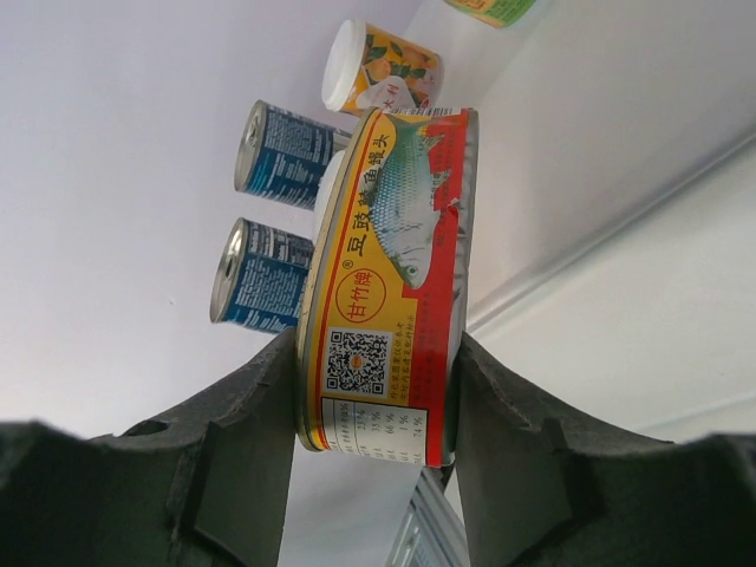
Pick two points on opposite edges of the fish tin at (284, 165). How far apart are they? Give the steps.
Physical size ≈ 7.7 cm
Edge pixels: (273, 198), (302, 118)
Size in pixels = √((302 - 273)² + (198 - 118)²) = 85 px
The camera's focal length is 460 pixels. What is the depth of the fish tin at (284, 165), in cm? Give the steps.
Depth = focal length · physical size / size in pixels = 460 · 7.7 / 85 = 41.7 cm
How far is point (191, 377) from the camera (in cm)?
59.8
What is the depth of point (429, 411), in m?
0.121
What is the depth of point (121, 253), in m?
0.520
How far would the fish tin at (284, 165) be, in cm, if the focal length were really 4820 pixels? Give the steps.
Depth = focal length · physical size / size in pixels = 4820 · 7.7 / 85 = 436.6 cm
